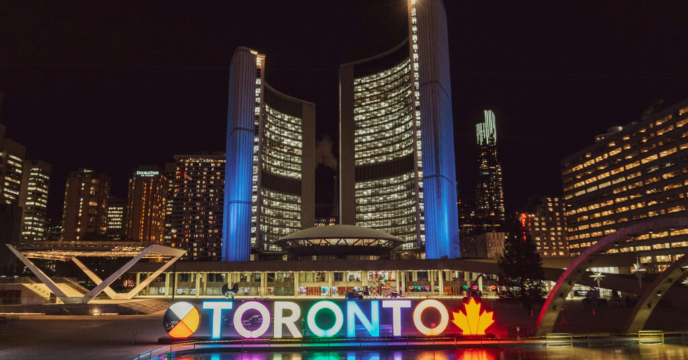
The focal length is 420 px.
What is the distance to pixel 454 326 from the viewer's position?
89.6 feet

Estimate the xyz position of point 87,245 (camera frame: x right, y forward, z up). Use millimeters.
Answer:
(-28548, 46906, -7277)

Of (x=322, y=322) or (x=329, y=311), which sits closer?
(x=329, y=311)

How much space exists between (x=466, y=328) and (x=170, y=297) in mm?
62773

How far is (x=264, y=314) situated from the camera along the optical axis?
2089cm

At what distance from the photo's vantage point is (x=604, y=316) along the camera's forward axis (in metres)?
36.2

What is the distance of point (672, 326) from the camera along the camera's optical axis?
29719 mm

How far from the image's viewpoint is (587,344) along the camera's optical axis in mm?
21359

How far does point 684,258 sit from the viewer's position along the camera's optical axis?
70.8 feet

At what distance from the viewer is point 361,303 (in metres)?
28.5

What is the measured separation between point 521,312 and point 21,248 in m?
52.7

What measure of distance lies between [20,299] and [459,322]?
165 feet

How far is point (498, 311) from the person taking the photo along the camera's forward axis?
40719 mm

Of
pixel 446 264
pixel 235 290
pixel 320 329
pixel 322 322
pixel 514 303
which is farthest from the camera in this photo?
pixel 446 264

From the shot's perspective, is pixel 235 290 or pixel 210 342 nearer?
pixel 210 342

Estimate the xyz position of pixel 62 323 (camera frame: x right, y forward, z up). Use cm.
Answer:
(-2286, 3425, -1164)

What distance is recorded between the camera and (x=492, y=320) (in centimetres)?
2162

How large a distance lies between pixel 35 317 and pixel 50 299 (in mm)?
9050

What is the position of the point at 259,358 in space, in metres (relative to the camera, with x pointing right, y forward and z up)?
(-3.74, 18.72, -7.91)

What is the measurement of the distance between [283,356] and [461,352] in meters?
8.29

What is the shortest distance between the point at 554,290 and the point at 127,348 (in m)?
22.4

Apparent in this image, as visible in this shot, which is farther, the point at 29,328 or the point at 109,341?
the point at 29,328

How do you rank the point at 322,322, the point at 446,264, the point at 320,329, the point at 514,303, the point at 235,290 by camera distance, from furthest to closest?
1. the point at 446,264
2. the point at 235,290
3. the point at 514,303
4. the point at 322,322
5. the point at 320,329
